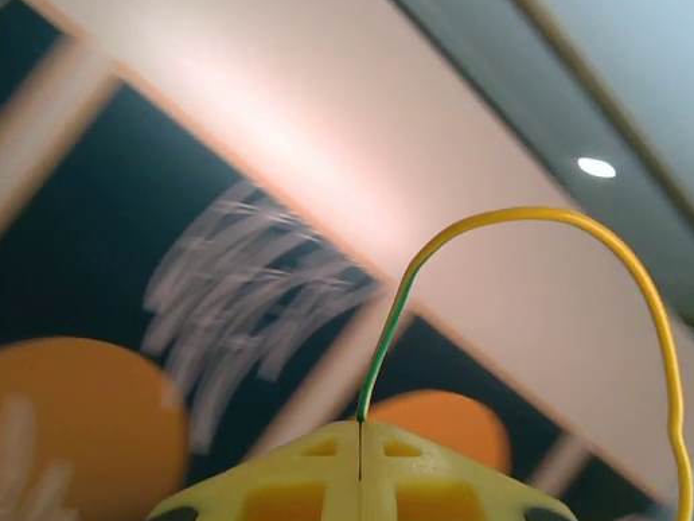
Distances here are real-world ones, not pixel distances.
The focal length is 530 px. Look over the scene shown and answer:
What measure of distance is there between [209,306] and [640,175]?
257.9 cm

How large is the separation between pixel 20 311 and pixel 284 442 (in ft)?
0.90

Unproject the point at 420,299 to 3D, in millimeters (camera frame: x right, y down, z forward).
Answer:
(78, 41, 565)

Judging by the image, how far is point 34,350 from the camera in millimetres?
450

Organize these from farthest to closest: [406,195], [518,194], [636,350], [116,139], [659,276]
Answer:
[659,276]
[636,350]
[518,194]
[406,195]
[116,139]

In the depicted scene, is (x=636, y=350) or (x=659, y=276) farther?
(x=659, y=276)

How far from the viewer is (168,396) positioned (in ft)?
1.64

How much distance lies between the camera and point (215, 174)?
466 mm

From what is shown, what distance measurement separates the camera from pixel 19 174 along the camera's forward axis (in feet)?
1.37

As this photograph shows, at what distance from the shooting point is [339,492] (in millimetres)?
69

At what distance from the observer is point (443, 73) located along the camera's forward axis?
20.29 inches

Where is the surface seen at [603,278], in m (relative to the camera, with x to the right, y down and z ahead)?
(0.314, 0.021, 0.645)

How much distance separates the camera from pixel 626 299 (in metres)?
0.67

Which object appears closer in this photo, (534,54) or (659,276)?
(534,54)

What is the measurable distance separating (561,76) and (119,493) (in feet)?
7.59

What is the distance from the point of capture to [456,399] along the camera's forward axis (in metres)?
0.61

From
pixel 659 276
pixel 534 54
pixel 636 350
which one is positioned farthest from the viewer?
pixel 659 276

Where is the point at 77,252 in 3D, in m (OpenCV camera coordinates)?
(-0.225, -0.007, 0.443)

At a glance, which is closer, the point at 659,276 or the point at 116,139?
the point at 116,139

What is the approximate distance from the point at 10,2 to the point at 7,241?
0.592 ft

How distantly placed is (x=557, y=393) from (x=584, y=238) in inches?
7.77

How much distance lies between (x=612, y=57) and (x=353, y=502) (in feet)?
7.60

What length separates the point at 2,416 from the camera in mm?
454
